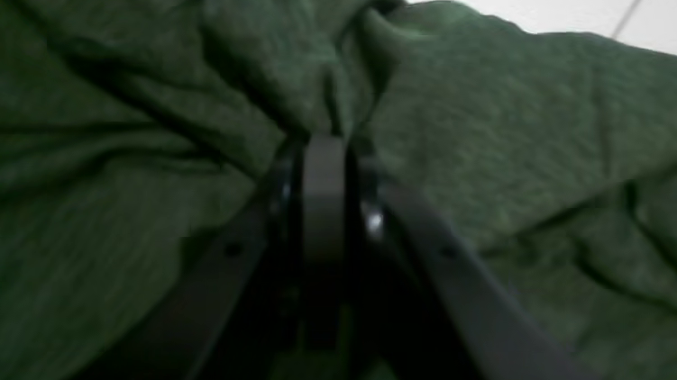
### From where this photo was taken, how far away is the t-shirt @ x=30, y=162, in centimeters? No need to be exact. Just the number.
14

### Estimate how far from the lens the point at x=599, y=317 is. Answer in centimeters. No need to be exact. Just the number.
14

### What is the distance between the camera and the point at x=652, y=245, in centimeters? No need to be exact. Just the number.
14

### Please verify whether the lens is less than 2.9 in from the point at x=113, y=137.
No.

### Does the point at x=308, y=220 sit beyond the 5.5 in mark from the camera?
No.

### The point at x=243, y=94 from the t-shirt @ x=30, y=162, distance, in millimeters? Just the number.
62

